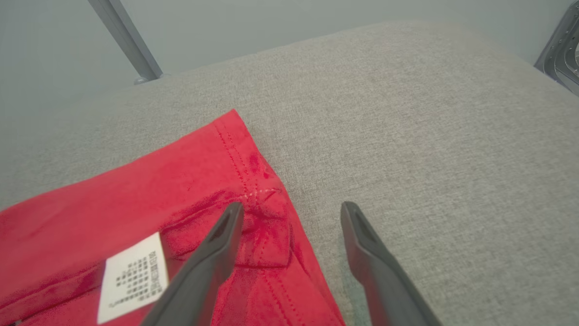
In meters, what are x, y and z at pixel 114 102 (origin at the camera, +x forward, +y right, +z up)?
(0.261, -0.188, 0.065)

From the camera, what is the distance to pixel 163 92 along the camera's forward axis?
0.842 ft

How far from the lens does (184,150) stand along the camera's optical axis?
15.1cm

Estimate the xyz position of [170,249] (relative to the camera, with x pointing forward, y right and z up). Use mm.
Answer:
(108, -55, -40)

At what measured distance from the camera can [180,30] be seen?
0.50m

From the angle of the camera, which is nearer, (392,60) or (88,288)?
(88,288)

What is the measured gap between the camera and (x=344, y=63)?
23.7 centimetres

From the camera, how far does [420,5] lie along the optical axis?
0.52 metres

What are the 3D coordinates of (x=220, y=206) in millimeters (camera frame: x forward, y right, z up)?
(120, -35, -22)

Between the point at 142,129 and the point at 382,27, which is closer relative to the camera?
the point at 142,129

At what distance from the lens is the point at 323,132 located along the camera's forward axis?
0.17m

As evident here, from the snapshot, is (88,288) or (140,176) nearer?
(88,288)

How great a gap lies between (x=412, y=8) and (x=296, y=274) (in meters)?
0.61

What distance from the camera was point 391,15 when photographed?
526 millimetres

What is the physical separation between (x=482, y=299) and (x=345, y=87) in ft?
0.55

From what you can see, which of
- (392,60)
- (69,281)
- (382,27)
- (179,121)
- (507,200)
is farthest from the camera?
(382,27)

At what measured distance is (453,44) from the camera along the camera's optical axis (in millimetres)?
241

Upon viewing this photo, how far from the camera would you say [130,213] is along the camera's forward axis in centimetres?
12.1

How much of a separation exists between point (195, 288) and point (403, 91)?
0.646 feet

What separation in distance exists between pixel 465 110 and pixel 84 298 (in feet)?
0.83

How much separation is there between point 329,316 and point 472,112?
169mm

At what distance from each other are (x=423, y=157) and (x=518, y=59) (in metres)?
0.17

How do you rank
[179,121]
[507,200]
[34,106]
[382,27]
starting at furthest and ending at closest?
[34,106] → [382,27] → [179,121] → [507,200]
